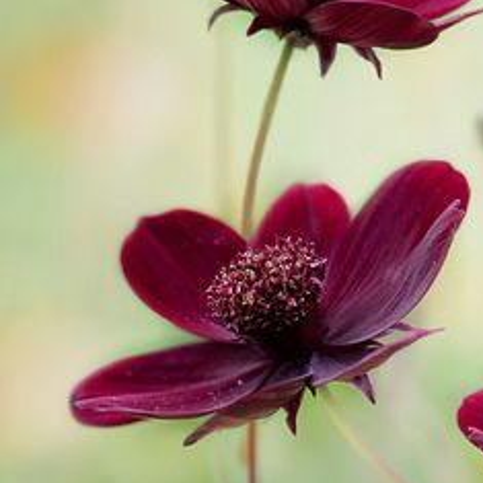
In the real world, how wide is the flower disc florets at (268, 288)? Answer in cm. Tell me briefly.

Maybe 1.2 cm.

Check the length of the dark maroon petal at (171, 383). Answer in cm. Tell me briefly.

2.0 cm or so.

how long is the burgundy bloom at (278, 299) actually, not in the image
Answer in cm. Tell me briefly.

around 4.4 cm

